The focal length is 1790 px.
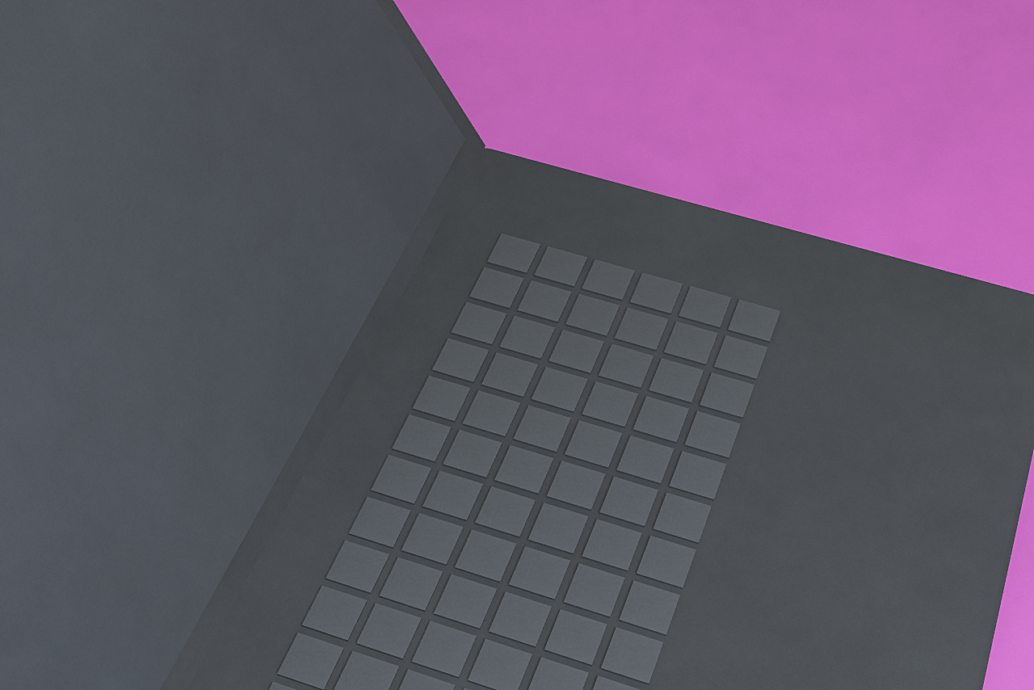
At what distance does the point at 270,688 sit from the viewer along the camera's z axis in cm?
56.0

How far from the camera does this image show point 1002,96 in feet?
2.522

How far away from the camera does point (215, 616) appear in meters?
0.573

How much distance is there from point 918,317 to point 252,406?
251 millimetres

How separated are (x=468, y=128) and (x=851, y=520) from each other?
225 millimetres

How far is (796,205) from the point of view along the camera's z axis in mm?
723

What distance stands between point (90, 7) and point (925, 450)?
319 mm

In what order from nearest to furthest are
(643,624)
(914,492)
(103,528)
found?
(103,528) < (643,624) < (914,492)

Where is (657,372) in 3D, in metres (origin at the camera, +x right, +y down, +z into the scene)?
(0.051, 0.010, 0.647)

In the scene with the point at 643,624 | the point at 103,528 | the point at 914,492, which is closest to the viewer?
the point at 103,528

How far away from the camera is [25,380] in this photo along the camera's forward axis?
0.520 m

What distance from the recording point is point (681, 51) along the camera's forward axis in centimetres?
78.2

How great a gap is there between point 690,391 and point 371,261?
12.6cm

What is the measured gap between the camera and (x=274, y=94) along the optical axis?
622 millimetres

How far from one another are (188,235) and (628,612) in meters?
0.188

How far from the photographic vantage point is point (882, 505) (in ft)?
2.011

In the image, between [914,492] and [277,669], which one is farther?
[914,492]

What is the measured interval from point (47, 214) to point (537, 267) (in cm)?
20.9

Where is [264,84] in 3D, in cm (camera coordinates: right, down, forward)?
(-8.7, -9.0, 61.9)

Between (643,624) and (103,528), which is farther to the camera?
(643,624)

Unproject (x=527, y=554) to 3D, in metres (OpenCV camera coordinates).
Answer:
(0.004, 0.070, 0.595)

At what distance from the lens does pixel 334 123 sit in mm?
648
